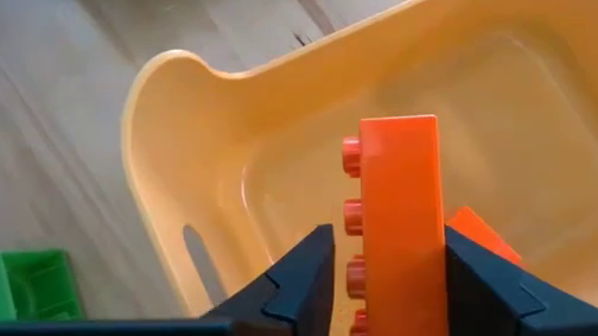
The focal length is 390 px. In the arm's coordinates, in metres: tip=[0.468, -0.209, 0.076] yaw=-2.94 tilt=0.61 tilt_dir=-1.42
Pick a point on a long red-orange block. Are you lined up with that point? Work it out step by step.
Long red-orange block: pixel (401, 239)
Where the gripper would land if it went straight down: (385, 239)
Gap right in the image ~ 0.002 m
Gap up in the image ~ -0.001 m
Image right, in the arm's axes = (cos(yaw), sin(yaw)) = (cos(-2.94), sin(-2.94)) = (-0.980, -0.200)
Image up, in the arm's axes = (-sin(yaw), cos(yaw)) = (0.200, -0.980)
Move = gap right * image right + gap up * image up = 0.002 * (-0.980, -0.200) + (-0.001) * (0.200, -0.980) = (-0.002, 0.001) m
Target = tip + move = (0.468, -0.209) + (-0.002, 0.001) = (0.466, -0.208) m
Length of the move = sqrt((-0.002)**2 + 0.001**2) = 0.002 m
Lined up (within 0.02 m)? 0.002 < 0.02, so yes
